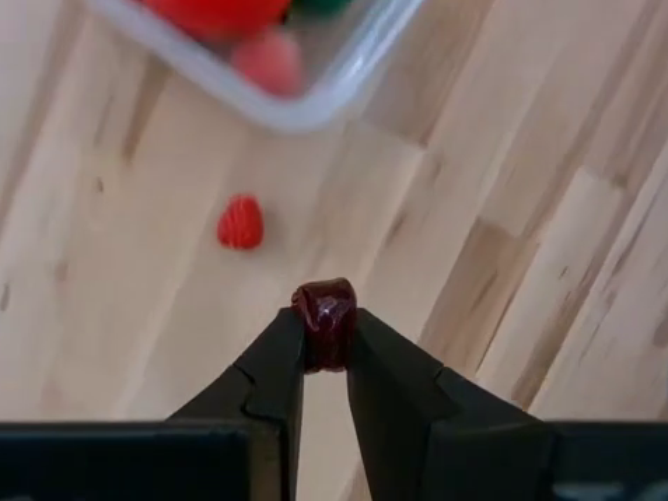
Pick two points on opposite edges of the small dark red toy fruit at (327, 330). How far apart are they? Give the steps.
Actual size ≈ 2.0 cm
Edges: (321, 282), (332, 369)
Apparent size = sqrt((332 - 321)^2 + (369 - 282)^2) = 88 px
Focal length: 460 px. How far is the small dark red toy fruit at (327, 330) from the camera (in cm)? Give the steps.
Distance from the camera = focal length * actual size / apparent size = 460 * 2.0 / 88 = 10.5 cm
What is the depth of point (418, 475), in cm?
6.3
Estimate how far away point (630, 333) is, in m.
0.28
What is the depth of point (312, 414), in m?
0.25
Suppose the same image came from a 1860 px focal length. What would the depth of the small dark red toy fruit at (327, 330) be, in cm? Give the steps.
Distance from the camera = focal length * actual size / apparent size = 1860 * 2.0 / 88 = 42.3 cm
